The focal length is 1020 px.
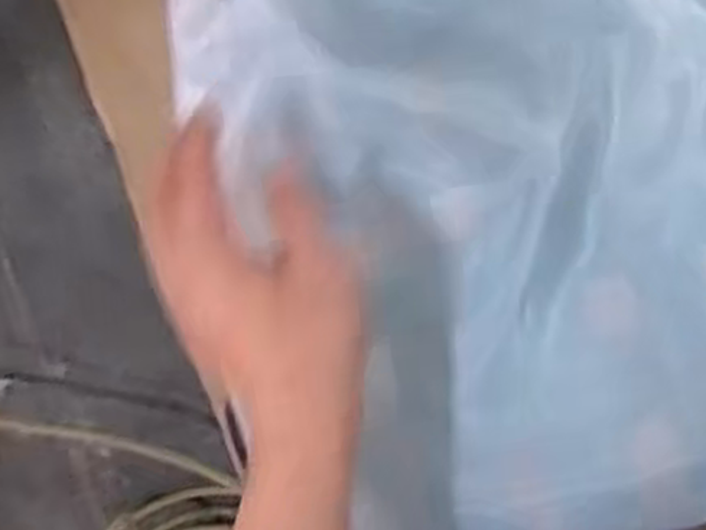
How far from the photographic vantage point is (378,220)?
1.943 ft

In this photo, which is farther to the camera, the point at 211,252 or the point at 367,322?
the point at 367,322

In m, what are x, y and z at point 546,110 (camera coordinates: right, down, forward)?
(0.111, -0.089, 0.570)

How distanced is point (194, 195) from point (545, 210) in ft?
0.644

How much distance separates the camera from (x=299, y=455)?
47.1 cm

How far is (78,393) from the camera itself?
1177mm

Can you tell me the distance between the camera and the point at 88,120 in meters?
1.137

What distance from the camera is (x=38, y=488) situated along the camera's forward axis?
1.181 m

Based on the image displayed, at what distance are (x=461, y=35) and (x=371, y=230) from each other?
0.124 meters

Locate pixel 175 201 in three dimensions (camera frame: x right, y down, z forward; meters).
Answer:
(-0.081, -0.031, 0.502)

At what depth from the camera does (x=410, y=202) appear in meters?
0.590

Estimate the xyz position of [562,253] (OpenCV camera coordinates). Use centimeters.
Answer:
(11.9, -0.6, 56.9)

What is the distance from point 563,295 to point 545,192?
0.059 meters

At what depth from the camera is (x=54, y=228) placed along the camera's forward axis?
3.765ft

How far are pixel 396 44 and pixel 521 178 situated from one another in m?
0.107

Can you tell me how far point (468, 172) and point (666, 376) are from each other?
0.161m

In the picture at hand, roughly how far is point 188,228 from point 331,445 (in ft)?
0.389

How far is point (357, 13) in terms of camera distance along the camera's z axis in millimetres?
594

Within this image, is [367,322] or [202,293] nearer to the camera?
[202,293]

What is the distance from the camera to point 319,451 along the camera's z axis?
473 millimetres
